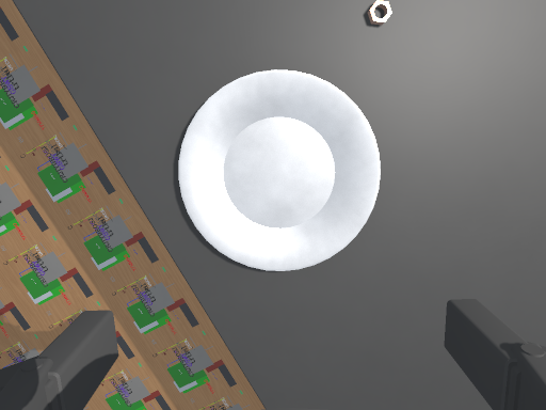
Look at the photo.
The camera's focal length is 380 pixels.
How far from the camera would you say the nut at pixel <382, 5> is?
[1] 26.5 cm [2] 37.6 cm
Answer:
[2] 37.6 cm
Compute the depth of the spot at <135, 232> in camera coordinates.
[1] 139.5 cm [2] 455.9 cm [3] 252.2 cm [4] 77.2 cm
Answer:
[1] 139.5 cm
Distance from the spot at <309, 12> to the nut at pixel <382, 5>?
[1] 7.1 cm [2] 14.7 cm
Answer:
[1] 7.1 cm
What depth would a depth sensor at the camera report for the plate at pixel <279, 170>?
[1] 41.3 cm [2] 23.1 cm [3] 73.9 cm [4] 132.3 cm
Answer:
[1] 41.3 cm
